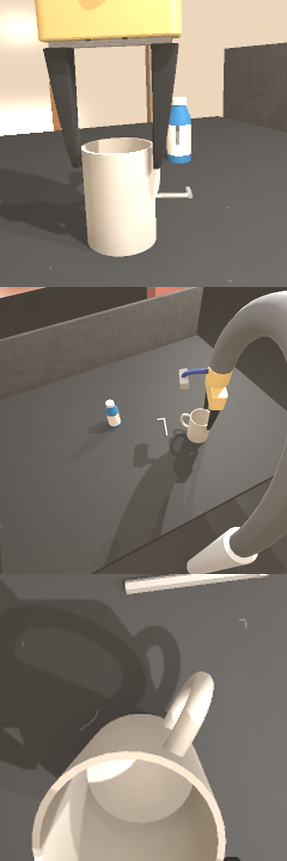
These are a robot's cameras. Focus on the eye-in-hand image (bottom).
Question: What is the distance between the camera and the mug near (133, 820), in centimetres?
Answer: 26.1 centimetres

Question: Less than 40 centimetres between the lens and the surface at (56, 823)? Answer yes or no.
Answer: yes

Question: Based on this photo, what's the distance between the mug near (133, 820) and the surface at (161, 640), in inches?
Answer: 4.7 inches

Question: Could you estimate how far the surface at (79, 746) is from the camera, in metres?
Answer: 0.260 metres

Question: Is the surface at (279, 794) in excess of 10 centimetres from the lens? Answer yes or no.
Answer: yes

